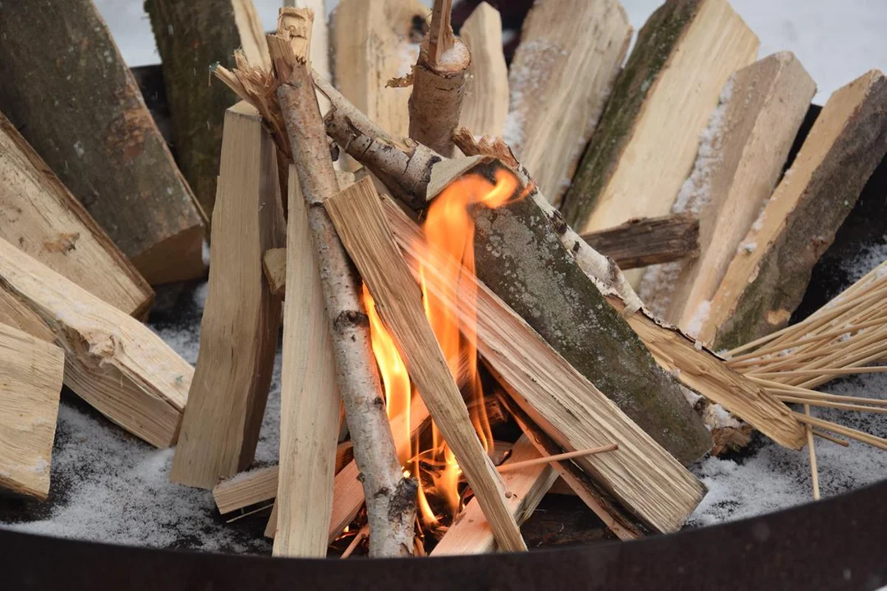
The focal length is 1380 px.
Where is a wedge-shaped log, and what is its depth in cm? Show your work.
Pixel: (306, 397)
Opposite edges: (292, 168), (306, 554)
Apparent size = sqrt((306 - 292)**2 + (554 - 168)**2) = 386 px
Physical size ~ 25.5 cm
Distance = focal length * physical size / apparent size = 1380 * 25.5 / 386 = 91.2 cm
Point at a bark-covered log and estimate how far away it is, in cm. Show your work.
Pixel: (649, 241)
Opposite edges: (589, 245), (698, 235)
Apparent size = sqrt((698 - 589)**2 + (245 - 235)**2) = 109 px
Physical size ~ 9.7 cm
Distance = focal length * physical size / apparent size = 1380 * 9.7 / 109 = 122.8 cm
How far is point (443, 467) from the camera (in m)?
0.941
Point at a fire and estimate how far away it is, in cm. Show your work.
Pixel: (449, 334)
Opposite edges: (422, 523), (467, 175)
Apparent size = sqrt((467 - 422)**2 + (523 - 175)**2) = 351 px
Physical size ~ 23.7 cm
Distance = focal length * physical size / apparent size = 1380 * 23.7 / 351 = 93.2 cm
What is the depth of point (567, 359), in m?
0.960
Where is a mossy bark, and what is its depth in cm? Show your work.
Pixel: (581, 324)
Opposite edges: (480, 167), (700, 455)
Apparent size = sqrt((700 - 480)**2 + (455 - 167)**2) = 362 px
Physical size ~ 25.1 cm
Distance = focal length * physical size / apparent size = 1380 * 25.1 / 362 = 95.7 cm
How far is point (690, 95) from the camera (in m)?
1.380
